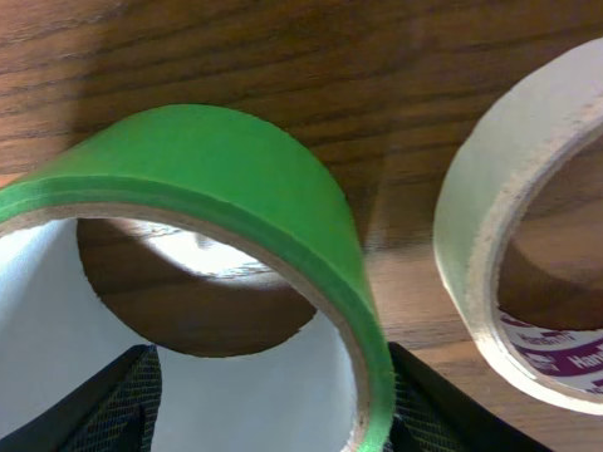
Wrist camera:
i need the depth for the spot at pixel (476, 83)
(Unit: centimetres)

approximately 9.6 cm

depth of the spot at pixel (429, 84)
(Unit: centimetres)

approximately 9.6 cm

How much distance separates the camera from the spot at pixel (54, 388), in centimetres?

approximately 9.8 cm

What's the depth to the spot at pixel (593, 389), in centimetres?

approximately 10.9 cm

Please tell me the depth of the spot at pixel (173, 280) as seen from the camera. (Unit: centimetres)

approximately 12.0 cm

Is distance camera to the spot at pixel (260, 80) smaller than 5 cm? Reply YES or NO.

NO

From where this photo was taken, how far away is the spot at pixel (366, 83), in centimetres?

approximately 9.6 cm

